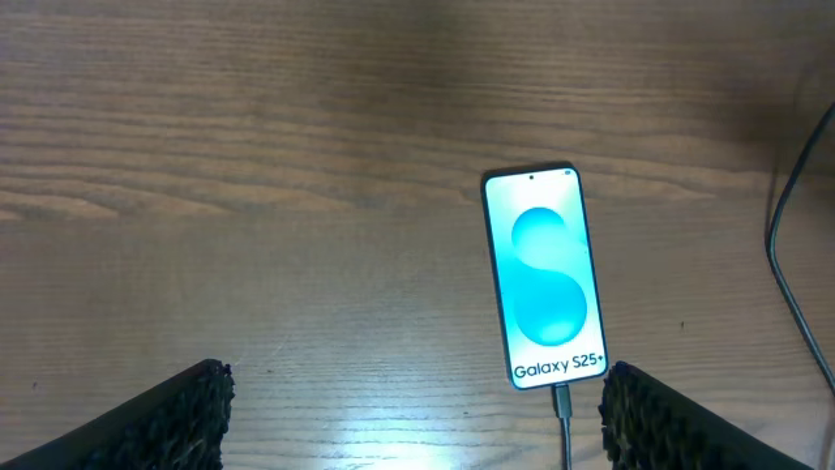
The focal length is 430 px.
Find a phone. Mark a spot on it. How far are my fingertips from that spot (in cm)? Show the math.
Where the fingertips would meet: at (416, 386), depth ≈ 9.5 cm
Phone: at (531, 195), depth ≈ 31.3 cm
Ahead = object depth − fingertip depth = 31.3 − 9.5 = 21.8 cm
Right of the fingertips ≈ 8.3 cm
Down from the fingertips ≈ -6.4 cm
Total distance = √(ahead² + right² + down²) = √(21.8² + 8.3² + (-6.4)²) = 24.2 cm
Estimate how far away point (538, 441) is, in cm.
31.2
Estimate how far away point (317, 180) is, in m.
0.305
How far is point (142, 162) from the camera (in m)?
0.292
